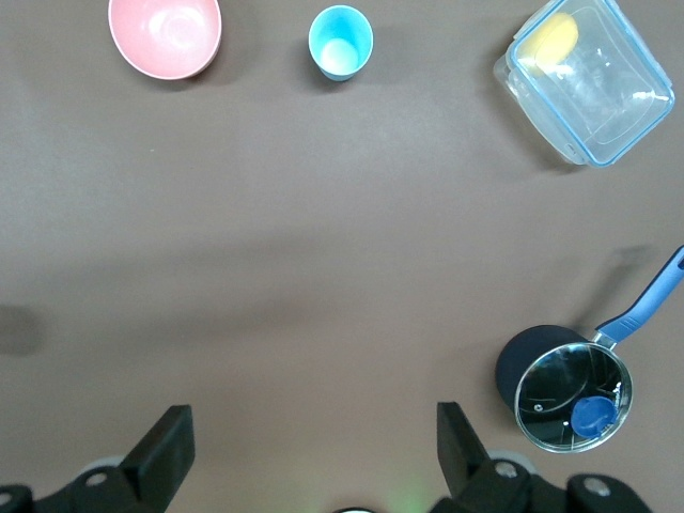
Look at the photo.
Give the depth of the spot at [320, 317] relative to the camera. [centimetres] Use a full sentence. From where the picture was taken, the spot at [320, 317] is about 63.3 centimetres away.
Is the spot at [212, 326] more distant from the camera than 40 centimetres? Yep
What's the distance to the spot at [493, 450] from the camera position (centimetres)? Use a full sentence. Looking through the camera, the spot at [493, 450] is about 69.2 centimetres away.
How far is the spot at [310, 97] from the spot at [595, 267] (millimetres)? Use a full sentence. The vector from the spot at [310, 97] to the spot at [595, 267] has a length of 500 millimetres.
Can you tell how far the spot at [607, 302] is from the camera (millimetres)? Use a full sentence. From the viewpoint of this photo, the spot at [607, 302] is 648 millimetres away.
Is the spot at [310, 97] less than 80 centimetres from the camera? Yep
